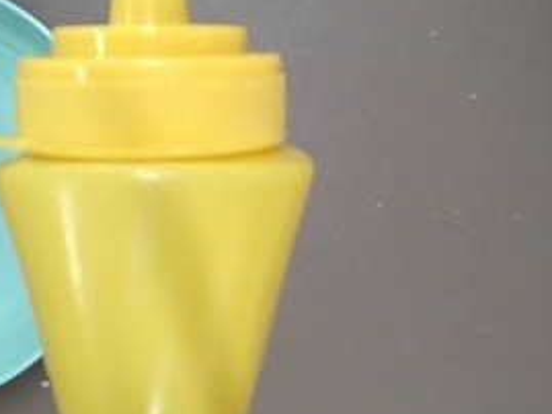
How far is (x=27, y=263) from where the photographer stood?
9.4 cm

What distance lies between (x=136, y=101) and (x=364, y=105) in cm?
31.4

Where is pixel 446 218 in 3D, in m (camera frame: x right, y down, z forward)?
(0.082, 0.006, 0.393)

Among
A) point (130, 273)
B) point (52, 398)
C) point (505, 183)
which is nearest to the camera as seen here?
point (130, 273)

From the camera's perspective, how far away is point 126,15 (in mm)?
94

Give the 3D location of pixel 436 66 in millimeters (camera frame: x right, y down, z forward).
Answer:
(78, -69, 400)

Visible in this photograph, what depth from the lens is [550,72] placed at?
1.328ft

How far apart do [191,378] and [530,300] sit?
33.0 cm

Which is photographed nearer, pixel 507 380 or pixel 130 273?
pixel 130 273

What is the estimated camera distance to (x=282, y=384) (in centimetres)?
37.8

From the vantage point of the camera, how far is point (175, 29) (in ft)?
0.304

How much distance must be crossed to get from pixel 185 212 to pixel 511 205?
333mm

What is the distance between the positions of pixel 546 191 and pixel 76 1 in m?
0.249

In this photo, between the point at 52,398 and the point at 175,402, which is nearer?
the point at 175,402

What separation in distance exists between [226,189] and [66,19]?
325mm

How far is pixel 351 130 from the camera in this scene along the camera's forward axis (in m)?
0.393

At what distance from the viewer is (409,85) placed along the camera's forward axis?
398mm

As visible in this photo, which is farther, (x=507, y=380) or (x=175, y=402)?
(x=507, y=380)

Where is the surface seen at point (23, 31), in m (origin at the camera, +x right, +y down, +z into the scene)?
(-0.117, -0.081, 0.363)

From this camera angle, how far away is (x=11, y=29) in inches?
14.37

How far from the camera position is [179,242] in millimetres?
88

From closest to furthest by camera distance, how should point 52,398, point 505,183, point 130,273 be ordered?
1. point 130,273
2. point 52,398
3. point 505,183
